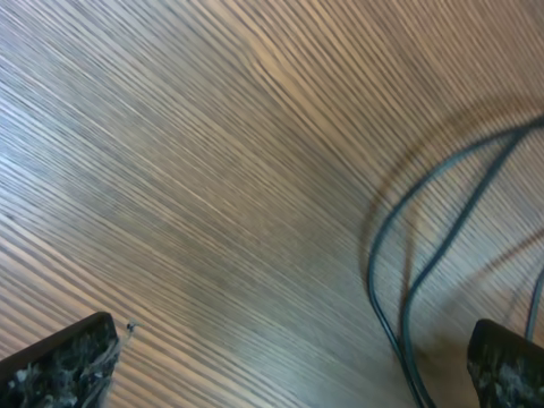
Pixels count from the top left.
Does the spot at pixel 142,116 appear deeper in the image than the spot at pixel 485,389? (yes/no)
yes
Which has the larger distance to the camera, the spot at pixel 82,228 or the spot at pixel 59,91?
the spot at pixel 82,228
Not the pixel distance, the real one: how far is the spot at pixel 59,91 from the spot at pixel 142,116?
32mm
